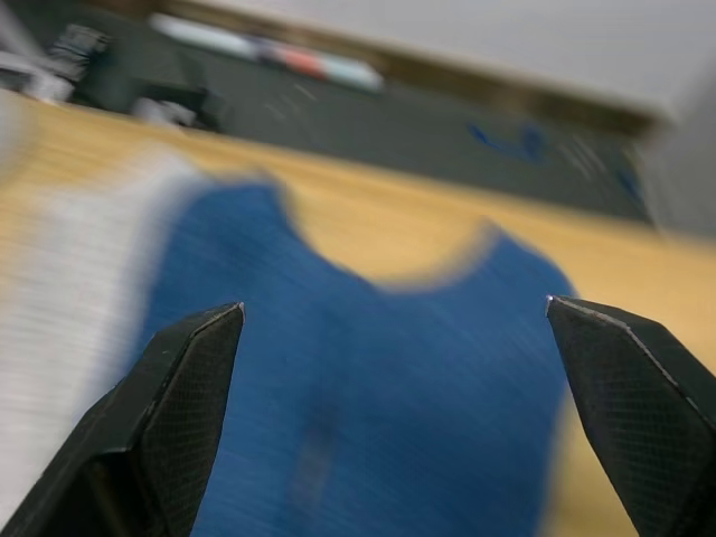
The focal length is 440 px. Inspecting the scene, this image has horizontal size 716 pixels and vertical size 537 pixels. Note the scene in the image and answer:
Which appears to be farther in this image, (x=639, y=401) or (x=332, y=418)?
(x=332, y=418)

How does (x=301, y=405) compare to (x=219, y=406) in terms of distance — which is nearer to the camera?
(x=219, y=406)

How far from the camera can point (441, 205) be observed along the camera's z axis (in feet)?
0.651

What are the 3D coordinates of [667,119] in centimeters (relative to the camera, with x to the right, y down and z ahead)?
(63.5, -29.9, 88.5)

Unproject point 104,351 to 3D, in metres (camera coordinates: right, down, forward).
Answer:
(-0.105, 0.036, 0.179)

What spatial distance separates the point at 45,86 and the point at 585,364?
1.276 metres

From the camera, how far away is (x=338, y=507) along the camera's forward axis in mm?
148

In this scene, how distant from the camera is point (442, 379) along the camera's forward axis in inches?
6.34

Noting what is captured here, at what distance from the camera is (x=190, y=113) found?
0.953m

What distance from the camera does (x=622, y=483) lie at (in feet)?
0.247

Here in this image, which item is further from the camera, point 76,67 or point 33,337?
point 76,67

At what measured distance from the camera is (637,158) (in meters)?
0.968

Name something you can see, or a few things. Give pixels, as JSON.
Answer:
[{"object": "blue sock", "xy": [369, 393]}]

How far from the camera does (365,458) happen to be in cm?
15.3

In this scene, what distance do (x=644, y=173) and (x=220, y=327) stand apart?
1080 millimetres

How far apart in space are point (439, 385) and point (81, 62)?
1259mm

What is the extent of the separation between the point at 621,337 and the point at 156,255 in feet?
0.598

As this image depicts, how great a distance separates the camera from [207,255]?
0.192m
